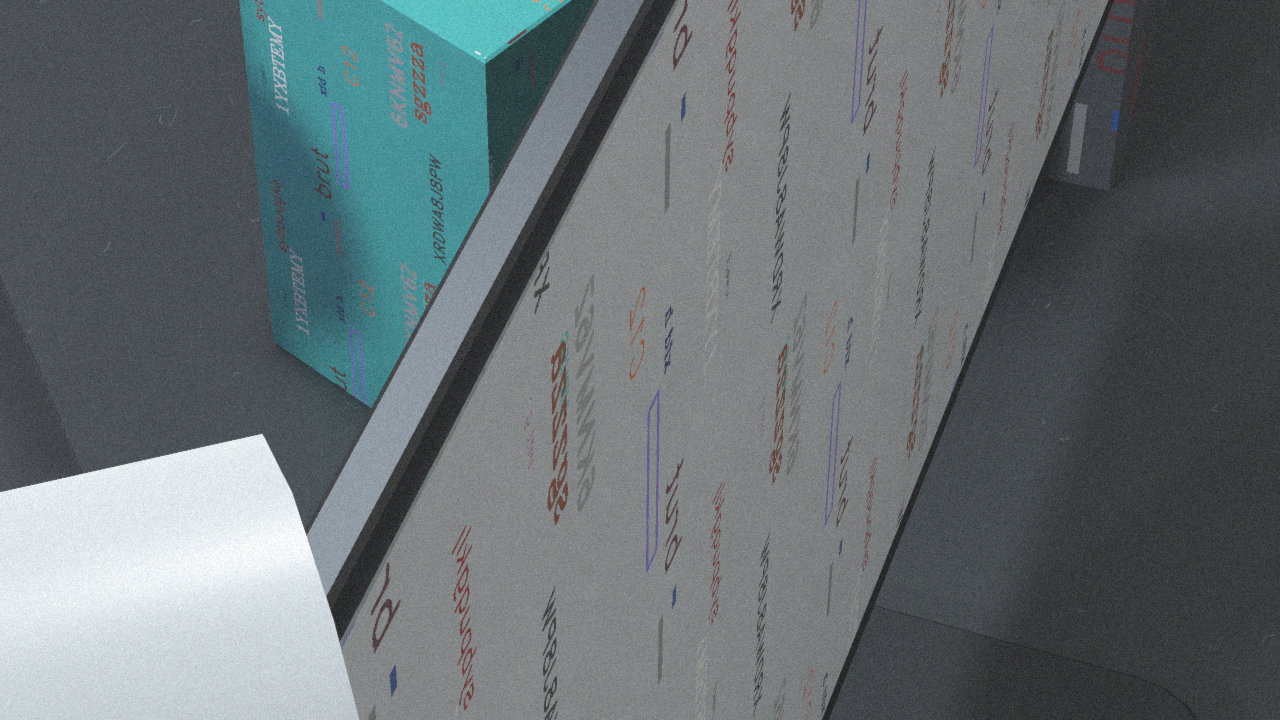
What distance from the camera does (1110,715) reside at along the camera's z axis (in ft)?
3.155

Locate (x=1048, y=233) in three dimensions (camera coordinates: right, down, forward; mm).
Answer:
(125, -39, 1101)

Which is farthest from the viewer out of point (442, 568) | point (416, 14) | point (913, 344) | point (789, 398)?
point (416, 14)

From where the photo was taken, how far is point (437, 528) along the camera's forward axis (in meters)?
0.468

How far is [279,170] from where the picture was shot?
39.63 inches

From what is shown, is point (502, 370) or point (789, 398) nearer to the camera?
point (502, 370)

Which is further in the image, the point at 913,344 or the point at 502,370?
the point at 913,344

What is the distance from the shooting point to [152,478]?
1.083ft

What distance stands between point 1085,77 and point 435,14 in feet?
0.821

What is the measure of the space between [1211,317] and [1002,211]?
0.199m

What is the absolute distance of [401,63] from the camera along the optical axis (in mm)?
931

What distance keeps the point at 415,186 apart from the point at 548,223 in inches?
18.86

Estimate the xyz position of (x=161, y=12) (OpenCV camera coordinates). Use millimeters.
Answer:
(-156, -113, 1169)

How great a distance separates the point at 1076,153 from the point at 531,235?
2.120 ft

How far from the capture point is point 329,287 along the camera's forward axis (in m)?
1.025

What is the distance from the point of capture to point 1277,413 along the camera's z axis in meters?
1.050

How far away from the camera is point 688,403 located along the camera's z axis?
59.8cm

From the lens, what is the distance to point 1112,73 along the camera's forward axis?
1.078 m

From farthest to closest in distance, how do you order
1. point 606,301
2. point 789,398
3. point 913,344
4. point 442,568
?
point 913,344 → point 789,398 → point 606,301 → point 442,568

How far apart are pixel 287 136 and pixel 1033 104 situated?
0.710ft

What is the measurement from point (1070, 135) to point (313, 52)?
26.2 cm

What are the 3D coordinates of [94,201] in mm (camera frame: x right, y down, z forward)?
(-169, -49, 1109)
